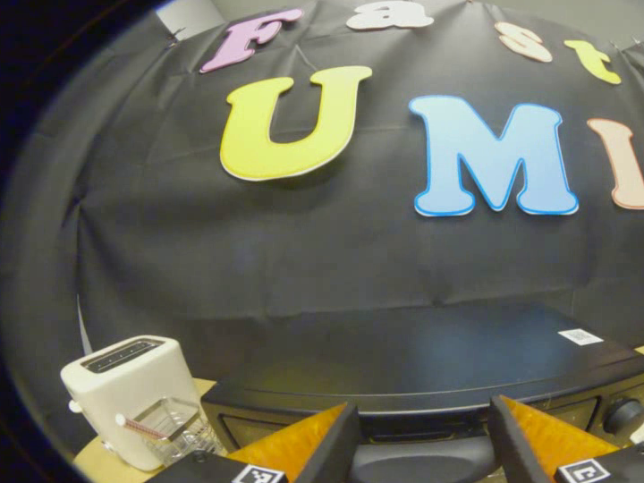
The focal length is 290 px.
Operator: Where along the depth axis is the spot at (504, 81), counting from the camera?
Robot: 50.3 centimetres
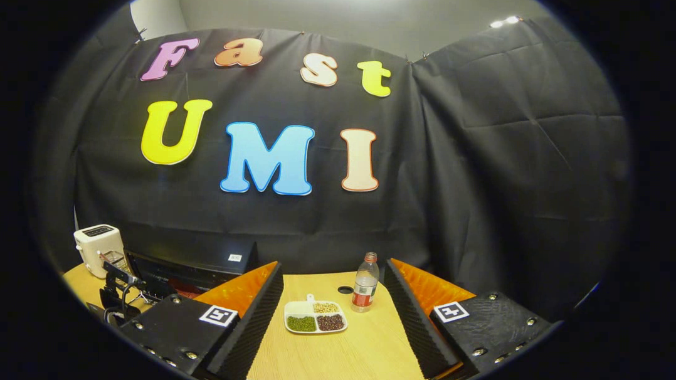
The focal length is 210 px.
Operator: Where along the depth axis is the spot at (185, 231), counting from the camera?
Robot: 56.2 centimetres
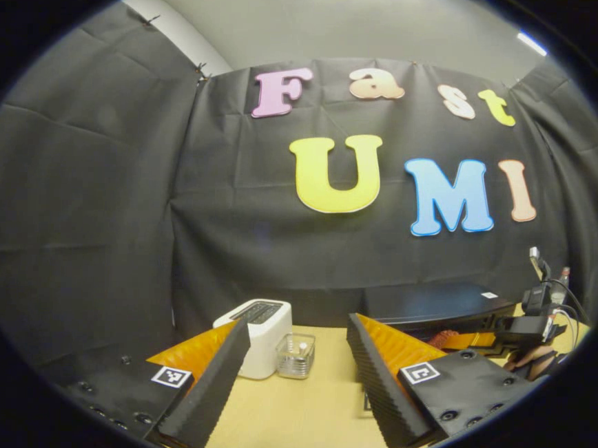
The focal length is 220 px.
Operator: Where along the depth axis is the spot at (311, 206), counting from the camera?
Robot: 76.4 centimetres
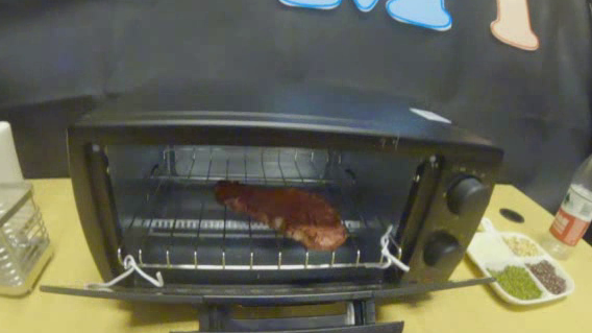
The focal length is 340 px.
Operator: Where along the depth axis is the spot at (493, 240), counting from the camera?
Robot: 44.2 centimetres
